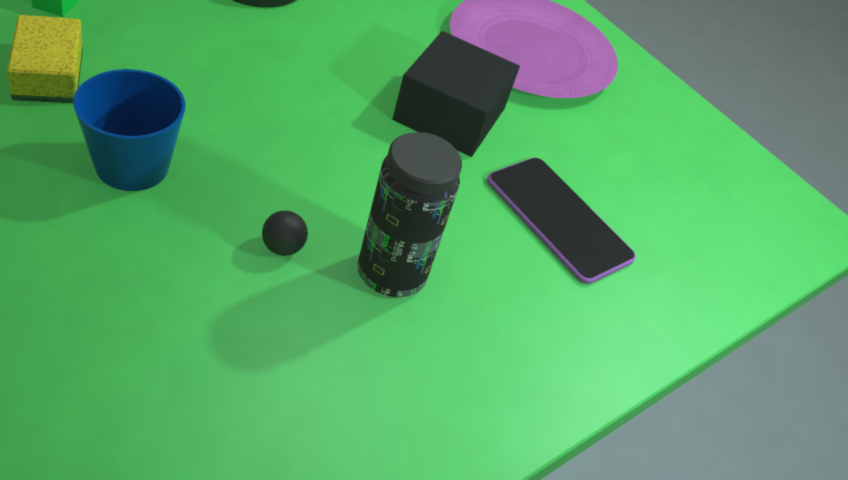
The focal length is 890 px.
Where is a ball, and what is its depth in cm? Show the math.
Pixel: (284, 233)
Edges: (262, 233), (307, 233)
Size in pixels = 307 - 262 = 45 px
Actual size ≈ 3.8 cm
Distance from the camera = focal length * actual size / size in pixels = 890 * 3.8 / 45 = 75.2 cm
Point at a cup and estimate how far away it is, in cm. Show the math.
Pixel: (130, 115)
Edges: (118, 70), (156, 184)
Size in pixels = sqrt((156 - 118)^2 + (184 - 70)^2) = 120 px
Actual size ≈ 10.6 cm
Distance from the camera = focal length * actual size / size in pixels = 890 * 10.6 / 120 = 78.6 cm
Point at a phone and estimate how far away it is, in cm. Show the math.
Pixel: (561, 220)
Edges: (507, 167), (612, 272)
Size in pixels = sqrt((612 - 507)^2 + (272 - 167)^2) = 148 px
Actual size ≈ 15.6 cm
Distance from the camera = focal length * actual size / size in pixels = 890 * 15.6 / 148 = 93.8 cm
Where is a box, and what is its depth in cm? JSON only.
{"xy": [455, 92], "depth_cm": 89.7}
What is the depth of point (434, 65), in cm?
92.0
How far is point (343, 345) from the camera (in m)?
0.733
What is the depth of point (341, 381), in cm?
70.9
